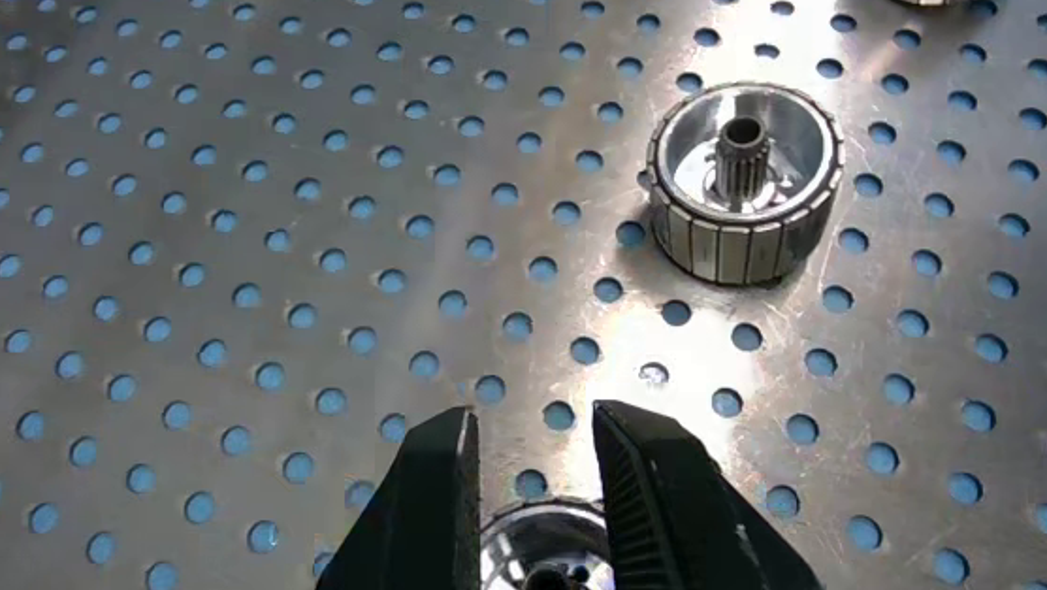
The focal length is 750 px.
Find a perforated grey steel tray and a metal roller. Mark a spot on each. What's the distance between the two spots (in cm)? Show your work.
Perforated grey steel tray: at (253, 166), depth ≈ 19.6 cm
Metal roller: at (748, 157), depth ≈ 15.0 cm
Difference in the image plane ≈ 11.4 cm
Depth difference = 19.6 - 15.0 = 4.6 cm
Straight-line distance = sqrt(difference in the image plane^2 + depth difference^2) = sqrt(11.4^2 + 4.6^2) = 12.3 cm
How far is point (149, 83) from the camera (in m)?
0.212
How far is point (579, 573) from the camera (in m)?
0.136
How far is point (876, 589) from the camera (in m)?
0.137
